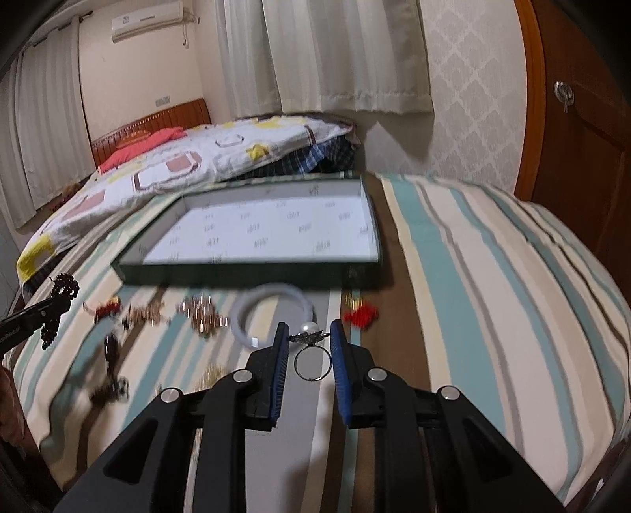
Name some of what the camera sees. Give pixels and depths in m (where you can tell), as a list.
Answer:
- silver pearl ring [312,347]
- red knot charm [361,316]: 0.188 m
- pale bangle [271,311]
- wooden door [583,130]
- shallow green box [244,272]: 0.223 m

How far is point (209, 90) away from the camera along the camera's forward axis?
75.67 inches

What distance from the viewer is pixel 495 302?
0.182 m

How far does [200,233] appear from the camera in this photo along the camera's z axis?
337mm

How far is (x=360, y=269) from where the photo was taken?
0.203 meters

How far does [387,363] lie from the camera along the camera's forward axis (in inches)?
6.24

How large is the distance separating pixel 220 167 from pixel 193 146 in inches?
11.58

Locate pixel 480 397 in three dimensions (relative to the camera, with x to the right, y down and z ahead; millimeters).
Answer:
(122, 90, 121)

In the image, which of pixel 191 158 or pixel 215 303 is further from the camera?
pixel 191 158

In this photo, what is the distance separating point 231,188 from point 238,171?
0.436 meters

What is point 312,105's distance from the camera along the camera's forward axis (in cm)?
92.9

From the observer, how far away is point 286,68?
0.915m

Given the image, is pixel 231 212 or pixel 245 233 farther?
pixel 231 212

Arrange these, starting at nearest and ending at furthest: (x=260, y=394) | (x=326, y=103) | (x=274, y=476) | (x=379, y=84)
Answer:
(x=260, y=394), (x=274, y=476), (x=379, y=84), (x=326, y=103)

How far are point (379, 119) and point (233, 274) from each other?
934 millimetres

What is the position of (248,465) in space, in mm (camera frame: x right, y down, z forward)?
(-37, 121, 111)

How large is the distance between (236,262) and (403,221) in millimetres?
220

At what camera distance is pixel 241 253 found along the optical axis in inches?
11.11
